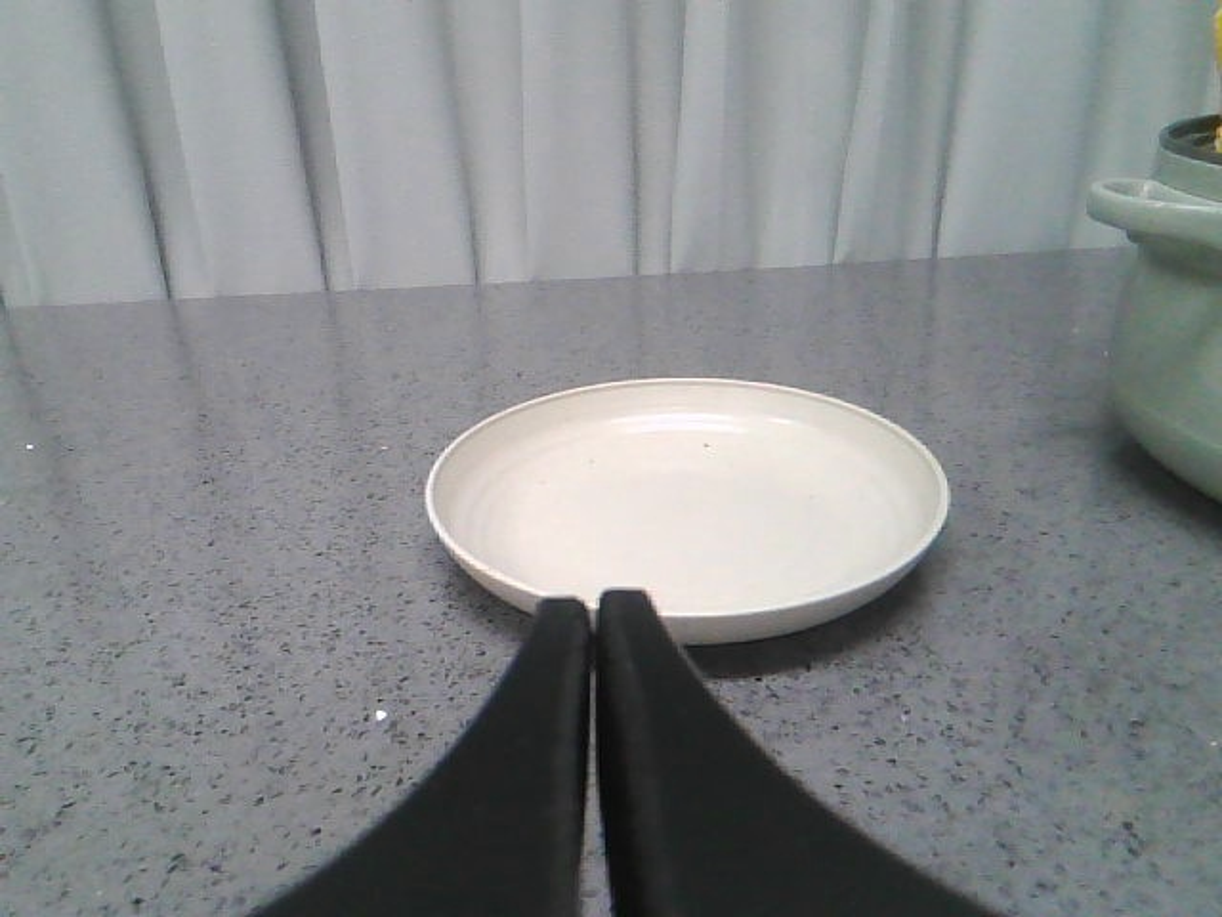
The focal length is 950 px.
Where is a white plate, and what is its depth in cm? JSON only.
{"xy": [688, 499], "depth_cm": 39.4}
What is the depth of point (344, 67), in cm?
69.1
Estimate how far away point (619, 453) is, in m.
0.430
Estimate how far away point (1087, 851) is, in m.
0.232
